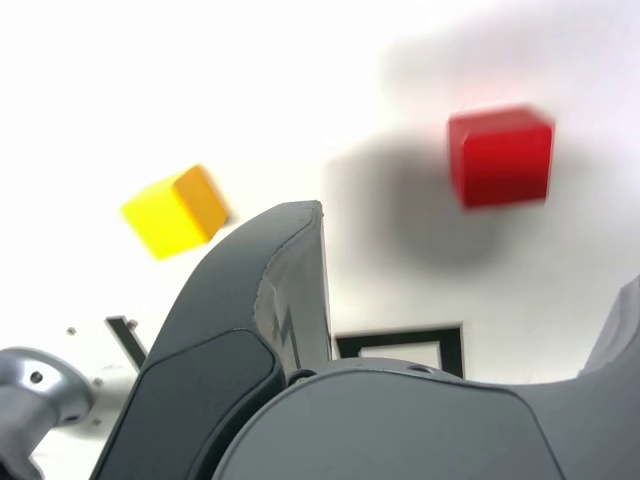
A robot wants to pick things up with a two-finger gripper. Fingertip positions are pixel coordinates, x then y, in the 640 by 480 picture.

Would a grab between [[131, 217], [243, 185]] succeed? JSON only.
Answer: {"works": true}

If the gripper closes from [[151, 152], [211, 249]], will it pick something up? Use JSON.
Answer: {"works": true}

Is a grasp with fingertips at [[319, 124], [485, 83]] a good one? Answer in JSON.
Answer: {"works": false, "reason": "slips"}

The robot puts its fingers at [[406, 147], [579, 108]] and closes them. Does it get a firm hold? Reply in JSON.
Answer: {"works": true}

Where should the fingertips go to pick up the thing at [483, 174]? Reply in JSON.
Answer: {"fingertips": [[487, 65], [488, 221]]}

